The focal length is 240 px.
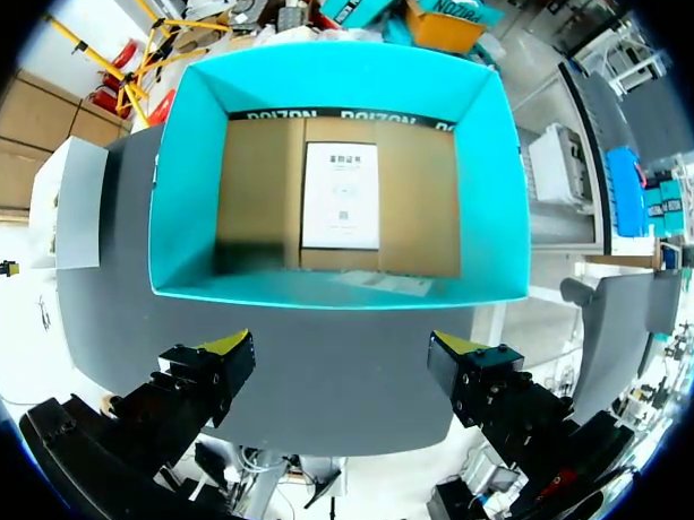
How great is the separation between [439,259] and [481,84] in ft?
0.887

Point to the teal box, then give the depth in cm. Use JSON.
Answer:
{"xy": [318, 287], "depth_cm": 23.6}

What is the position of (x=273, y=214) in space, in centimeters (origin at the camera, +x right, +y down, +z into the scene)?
(-11.0, -6.8, 34.1)

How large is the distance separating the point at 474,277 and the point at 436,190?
0.146 metres

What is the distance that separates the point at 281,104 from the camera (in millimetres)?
296

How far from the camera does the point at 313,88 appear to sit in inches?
10.48

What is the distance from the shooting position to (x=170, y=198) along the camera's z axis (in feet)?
0.699

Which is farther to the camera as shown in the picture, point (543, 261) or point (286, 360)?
point (543, 261)

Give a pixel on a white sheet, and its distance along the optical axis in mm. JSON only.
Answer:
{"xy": [342, 196], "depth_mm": 344}

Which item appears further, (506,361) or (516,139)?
(516,139)

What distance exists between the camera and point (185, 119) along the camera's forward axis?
8.22 inches

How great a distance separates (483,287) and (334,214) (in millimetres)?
231

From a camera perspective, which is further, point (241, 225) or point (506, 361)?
point (241, 225)

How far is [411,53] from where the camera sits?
193 mm

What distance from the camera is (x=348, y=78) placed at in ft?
0.806

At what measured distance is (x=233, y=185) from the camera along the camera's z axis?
335 mm

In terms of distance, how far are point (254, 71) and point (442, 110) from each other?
0.275m

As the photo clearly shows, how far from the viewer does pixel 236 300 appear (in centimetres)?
18.4

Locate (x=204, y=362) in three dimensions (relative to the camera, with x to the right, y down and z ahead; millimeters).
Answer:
(-52, 38, 71)

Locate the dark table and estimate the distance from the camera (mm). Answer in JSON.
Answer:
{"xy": [318, 403], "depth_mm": 359}
